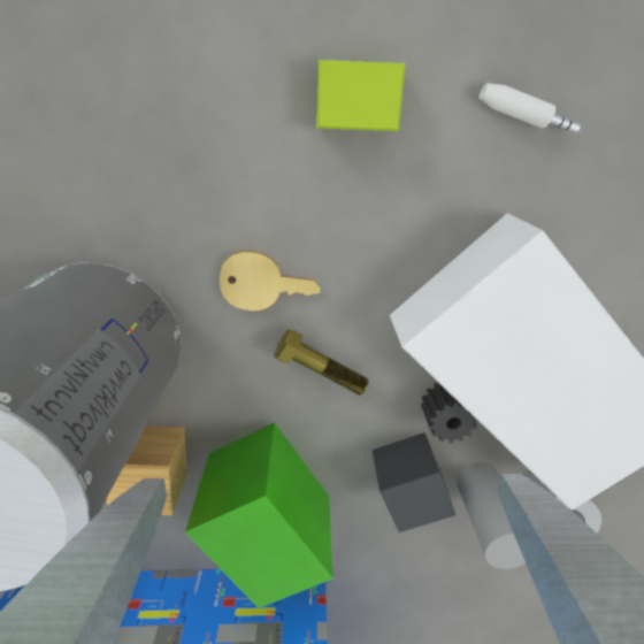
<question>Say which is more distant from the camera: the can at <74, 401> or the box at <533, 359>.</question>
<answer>the box</answer>
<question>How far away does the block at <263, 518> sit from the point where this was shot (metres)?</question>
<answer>about 0.203 m</answer>
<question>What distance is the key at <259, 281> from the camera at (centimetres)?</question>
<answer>about 20.9 cm</answer>
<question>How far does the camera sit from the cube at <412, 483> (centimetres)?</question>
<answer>about 22.5 cm</answer>
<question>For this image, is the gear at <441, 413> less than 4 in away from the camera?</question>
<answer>nope</answer>
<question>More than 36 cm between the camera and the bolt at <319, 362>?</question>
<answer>nope</answer>
